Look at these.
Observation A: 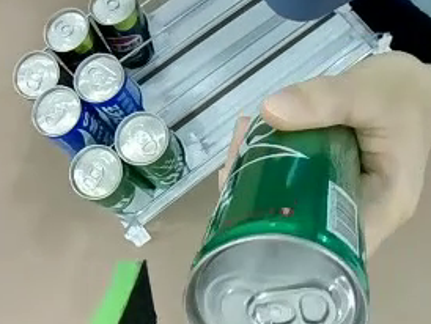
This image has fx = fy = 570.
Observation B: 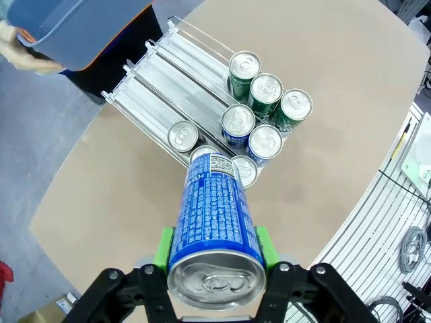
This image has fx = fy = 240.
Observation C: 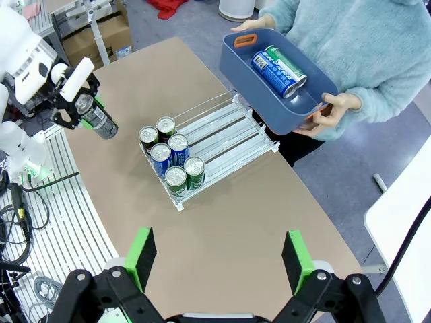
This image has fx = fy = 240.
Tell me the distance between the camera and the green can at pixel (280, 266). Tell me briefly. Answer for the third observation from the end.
It's about 15.9 centimeters away.

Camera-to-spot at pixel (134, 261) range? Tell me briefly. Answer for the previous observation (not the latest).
Close to 49.6 centimeters.

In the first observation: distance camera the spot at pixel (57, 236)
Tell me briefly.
65.9 centimeters from the camera.

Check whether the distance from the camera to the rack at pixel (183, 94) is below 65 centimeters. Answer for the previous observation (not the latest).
Yes

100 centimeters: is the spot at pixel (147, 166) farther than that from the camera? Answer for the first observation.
No

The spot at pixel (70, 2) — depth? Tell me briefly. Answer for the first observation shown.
The camera is 73.1 centimeters from the spot at pixel (70, 2).

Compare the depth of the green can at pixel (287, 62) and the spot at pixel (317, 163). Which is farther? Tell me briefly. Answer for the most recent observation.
I think the spot at pixel (317, 163).

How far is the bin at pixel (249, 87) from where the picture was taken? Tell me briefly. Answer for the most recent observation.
Depth: 56.6 centimeters.

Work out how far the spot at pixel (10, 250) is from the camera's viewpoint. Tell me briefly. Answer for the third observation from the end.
The camera is 66.4 centimeters from the spot at pixel (10, 250).

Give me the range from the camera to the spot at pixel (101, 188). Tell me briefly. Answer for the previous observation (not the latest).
The spot at pixel (101, 188) sits about 51.4 centimeters away.

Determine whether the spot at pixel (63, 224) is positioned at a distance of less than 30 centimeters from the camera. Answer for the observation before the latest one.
No

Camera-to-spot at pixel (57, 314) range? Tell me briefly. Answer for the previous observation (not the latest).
Estimated at 112.5 centimeters.

